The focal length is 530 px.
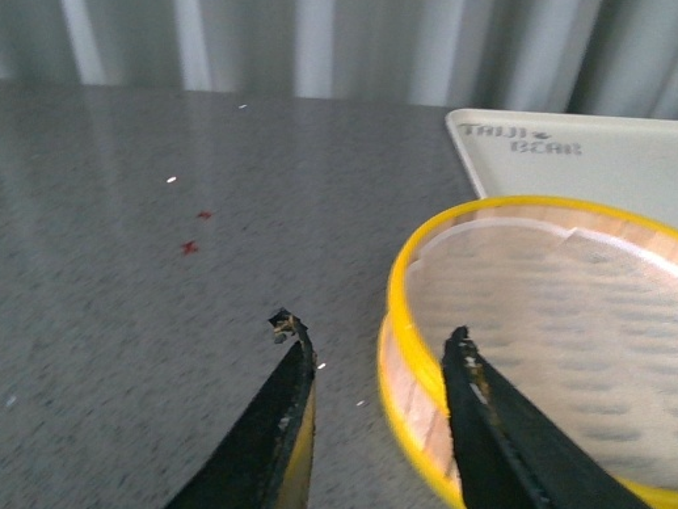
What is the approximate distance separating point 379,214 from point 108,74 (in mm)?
430

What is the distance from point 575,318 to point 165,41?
57.2 cm

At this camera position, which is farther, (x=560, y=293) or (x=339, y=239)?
(x=339, y=239)

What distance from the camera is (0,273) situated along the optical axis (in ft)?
1.180

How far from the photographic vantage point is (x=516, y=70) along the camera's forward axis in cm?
66.9

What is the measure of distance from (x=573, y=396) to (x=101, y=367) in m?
0.259

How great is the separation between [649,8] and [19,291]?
2.324ft

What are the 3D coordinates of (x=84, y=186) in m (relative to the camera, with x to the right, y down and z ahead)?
(-0.229, -0.061, 0.462)

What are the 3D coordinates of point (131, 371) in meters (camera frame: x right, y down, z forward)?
(-0.119, 0.068, 0.299)

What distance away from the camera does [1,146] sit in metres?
0.520

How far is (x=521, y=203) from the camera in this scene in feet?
1.183

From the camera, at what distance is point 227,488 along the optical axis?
0.063 m

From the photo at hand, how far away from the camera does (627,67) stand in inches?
25.79

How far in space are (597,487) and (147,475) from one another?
0.773 ft

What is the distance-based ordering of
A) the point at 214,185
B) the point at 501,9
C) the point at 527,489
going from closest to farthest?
the point at 527,489 < the point at 214,185 < the point at 501,9

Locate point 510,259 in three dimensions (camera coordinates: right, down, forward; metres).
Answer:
(0.118, 0.003, 0.361)

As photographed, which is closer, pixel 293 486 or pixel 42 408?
pixel 293 486

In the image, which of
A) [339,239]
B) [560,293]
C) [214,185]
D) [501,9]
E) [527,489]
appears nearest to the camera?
[527,489]

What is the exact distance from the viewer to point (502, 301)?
1.078ft

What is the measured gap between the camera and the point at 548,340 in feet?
0.998

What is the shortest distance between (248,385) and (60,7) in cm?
56.8

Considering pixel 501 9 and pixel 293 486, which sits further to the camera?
pixel 501 9

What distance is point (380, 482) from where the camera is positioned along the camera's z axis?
25.6cm
